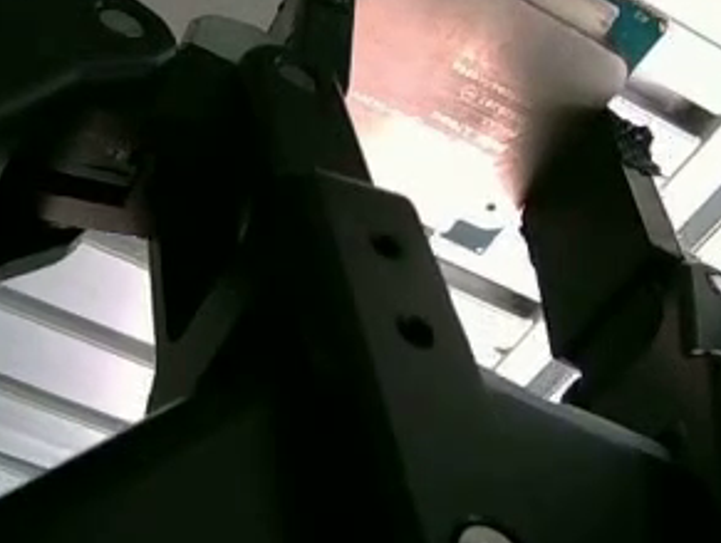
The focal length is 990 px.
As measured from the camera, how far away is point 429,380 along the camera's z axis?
2.98 inches

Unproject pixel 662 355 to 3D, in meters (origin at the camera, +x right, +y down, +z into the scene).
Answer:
(0.034, 0.009, 0.111)

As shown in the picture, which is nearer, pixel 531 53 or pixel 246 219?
pixel 246 219

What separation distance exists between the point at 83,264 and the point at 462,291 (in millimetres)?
115

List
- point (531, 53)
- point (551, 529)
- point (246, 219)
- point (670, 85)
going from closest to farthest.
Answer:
point (551, 529)
point (246, 219)
point (531, 53)
point (670, 85)

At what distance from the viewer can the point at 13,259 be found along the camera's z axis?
0.103 meters

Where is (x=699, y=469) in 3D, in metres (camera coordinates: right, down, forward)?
(0.030, 0.017, 0.089)

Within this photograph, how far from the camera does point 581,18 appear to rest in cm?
13.8

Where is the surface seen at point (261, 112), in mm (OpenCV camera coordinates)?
(-10, -16, 101)

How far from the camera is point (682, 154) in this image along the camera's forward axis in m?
0.263

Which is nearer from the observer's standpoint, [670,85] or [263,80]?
[263,80]

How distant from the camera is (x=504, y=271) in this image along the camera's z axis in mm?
294

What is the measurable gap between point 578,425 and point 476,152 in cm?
7.1

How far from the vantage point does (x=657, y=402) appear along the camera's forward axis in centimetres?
10.5

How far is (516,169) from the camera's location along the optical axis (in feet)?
0.505

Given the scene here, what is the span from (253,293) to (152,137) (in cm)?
2.5

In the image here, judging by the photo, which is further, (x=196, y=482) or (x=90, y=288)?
(x=90, y=288)

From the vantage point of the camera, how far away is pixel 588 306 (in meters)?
0.135

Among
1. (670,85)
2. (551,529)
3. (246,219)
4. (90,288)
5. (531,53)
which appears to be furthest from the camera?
(90,288)

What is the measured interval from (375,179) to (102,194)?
0.058m

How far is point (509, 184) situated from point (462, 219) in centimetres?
1.0

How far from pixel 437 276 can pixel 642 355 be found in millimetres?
43

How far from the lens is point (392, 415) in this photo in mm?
71
